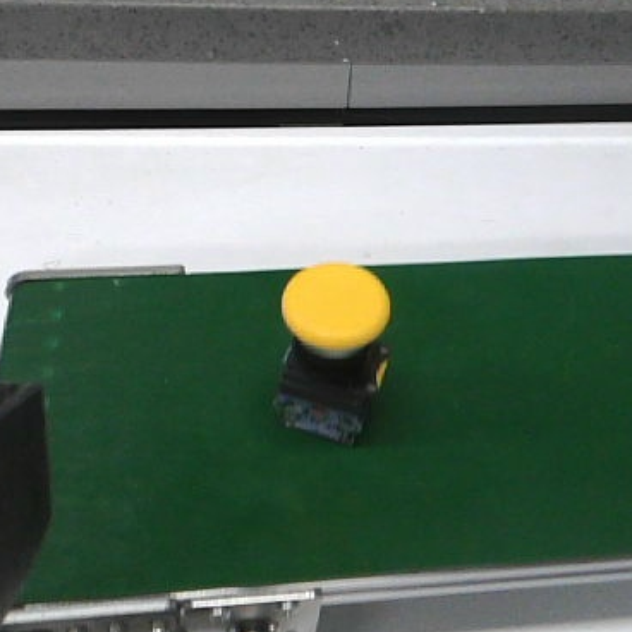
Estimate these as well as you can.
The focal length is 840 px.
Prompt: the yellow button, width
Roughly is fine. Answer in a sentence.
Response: A grasp on the yellow button requires a jaw opening of about 4 cm.

